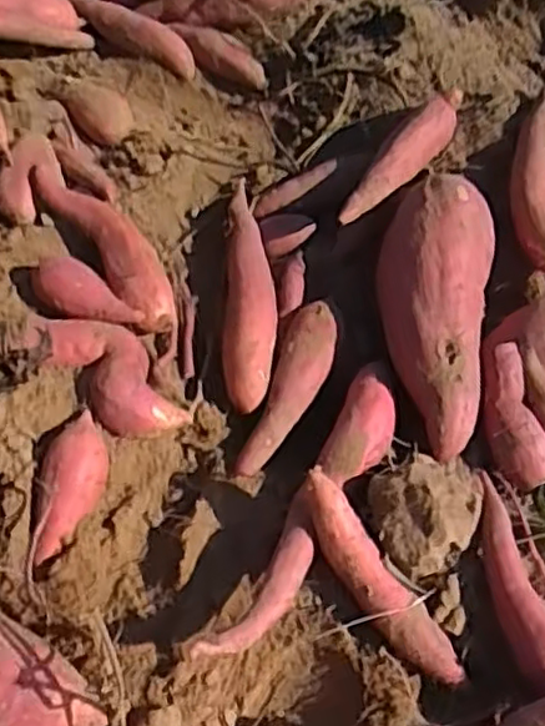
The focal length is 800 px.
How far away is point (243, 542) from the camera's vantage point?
63.0 centimetres

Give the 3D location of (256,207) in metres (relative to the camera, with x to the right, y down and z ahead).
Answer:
(-0.016, -0.154, 0.798)

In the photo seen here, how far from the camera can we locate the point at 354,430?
636mm

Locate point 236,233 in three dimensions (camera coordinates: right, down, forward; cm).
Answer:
(-3.4, -12.4, 77.4)

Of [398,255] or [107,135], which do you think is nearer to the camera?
[398,255]

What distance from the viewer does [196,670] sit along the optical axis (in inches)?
22.22

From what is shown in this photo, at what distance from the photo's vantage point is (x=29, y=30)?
932 millimetres

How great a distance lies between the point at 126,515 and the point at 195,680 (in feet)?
0.478

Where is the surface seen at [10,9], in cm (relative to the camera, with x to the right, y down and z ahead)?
(-29.2, -39.5, 91.4)

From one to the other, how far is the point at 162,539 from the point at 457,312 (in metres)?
0.301

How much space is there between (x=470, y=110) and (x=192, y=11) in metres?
0.355

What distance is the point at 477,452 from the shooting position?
0.646m

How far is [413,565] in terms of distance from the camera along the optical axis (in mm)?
578

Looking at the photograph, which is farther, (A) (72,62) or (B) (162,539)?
(A) (72,62)

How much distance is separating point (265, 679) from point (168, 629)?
0.080 metres

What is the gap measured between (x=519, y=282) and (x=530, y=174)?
0.101 m

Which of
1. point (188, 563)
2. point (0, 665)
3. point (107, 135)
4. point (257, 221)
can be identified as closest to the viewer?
point (0, 665)

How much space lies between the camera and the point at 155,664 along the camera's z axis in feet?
1.893

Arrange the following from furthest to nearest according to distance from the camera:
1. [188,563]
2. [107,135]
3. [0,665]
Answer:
[107,135] → [188,563] → [0,665]

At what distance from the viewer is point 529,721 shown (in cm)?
50.7

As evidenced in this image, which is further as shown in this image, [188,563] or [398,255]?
[398,255]

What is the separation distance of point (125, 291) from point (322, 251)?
193mm

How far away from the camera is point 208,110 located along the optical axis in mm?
940
